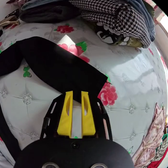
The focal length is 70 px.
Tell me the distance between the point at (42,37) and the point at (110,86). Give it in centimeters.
30.9
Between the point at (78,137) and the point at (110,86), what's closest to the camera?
point at (78,137)
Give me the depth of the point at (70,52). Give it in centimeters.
21.2
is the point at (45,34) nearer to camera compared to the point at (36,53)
No.
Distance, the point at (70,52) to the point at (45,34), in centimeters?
16.3
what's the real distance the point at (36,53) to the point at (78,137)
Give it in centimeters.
30.6
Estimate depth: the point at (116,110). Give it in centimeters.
20.0
